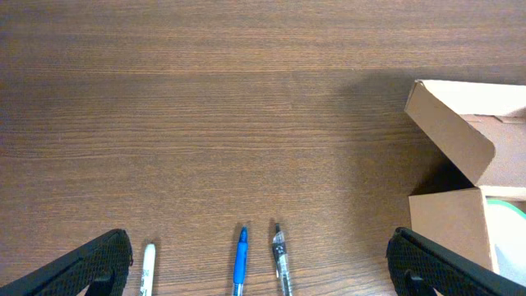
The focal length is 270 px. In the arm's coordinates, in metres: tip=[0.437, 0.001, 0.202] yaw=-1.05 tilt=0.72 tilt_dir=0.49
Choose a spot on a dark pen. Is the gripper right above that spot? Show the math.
Dark pen: pixel (278, 242)
Where the gripper would land: (256, 227)
Offset right in the picture ≈ 0.024 m
Offset up in the picture ≈ -0.015 m
Picture right, in the arm's axes = (cos(yaw), sin(yaw)) = (cos(-1.05), sin(-1.05)) = (0.498, -0.867)
Picture up, in the arm's axes = (-sin(yaw), cos(yaw)) = (0.867, 0.498)
Move = offset right × picture right + offset up × picture up = 0.024 × (0.498, -0.867) + (-0.015) × (0.867, 0.498) = (-0.001, -0.028) m
Target = tip + move = (0.437, 0.001) + (-0.001, -0.028) = (0.436, -0.027) m
Distance to move = √((-0.001)² + (-0.028)²) = 0.028 m
Lined up (within 0.02 m)? 0.028 ≥ 0.02, so no
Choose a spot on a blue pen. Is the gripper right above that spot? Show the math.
Blue pen: pixel (240, 267)
Where the gripper would land: (256, 227)
Offset right in the picture ≈ -0.016 m
Offset up in the picture ≈ -0.040 m
Picture right, in the arm's axes = (cos(yaw), sin(yaw)) = (cos(-1.05), sin(-1.05)) = (0.498, -0.867)
Picture up, in the arm's axes = (-sin(yaw), cos(yaw)) = (0.867, 0.498)
Move = offset right × picture right + offset up × picture up = -0.016 × (0.498, -0.867) + (-0.040) × (0.867, 0.498) = (-0.043, -0.006) m
Target = tip + move = (0.437, 0.001) + (-0.043, -0.006) = (0.394, -0.005) m
Distance to move = √((-0.043)² + (-0.006)²) = 0.043 m
Lined up (within 0.02 m)? 0.043 ≥ 0.02, so no
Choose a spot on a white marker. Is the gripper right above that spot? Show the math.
White marker: pixel (146, 279)
Where the gripper would land: (256, 227)
Offset right in the picture ≈ -0.112 m
Offset up in the picture ≈ -0.053 m
Picture right, in the arm's axes = (cos(yaw), sin(yaw)) = (cos(-1.05), sin(-1.05)) = (0.498, -0.867)
Picture up, in the arm's axes = (-sin(yaw), cos(yaw)) = (0.867, 0.498)
Move = offset right × picture right + offset up × picture up = -0.112 × (0.498, -0.867) + (-0.053) × (0.867, 0.498) = (-0.102, 0.071) m
Target = tip + move = (0.437, 0.001) + (-0.102, 0.071) = (0.335, 0.072) m
Distance to move = √((-0.102)² + 0.071²) = 0.124 m
Lined up (within 0.02 m)? 0.124 ≥ 0.02, so no
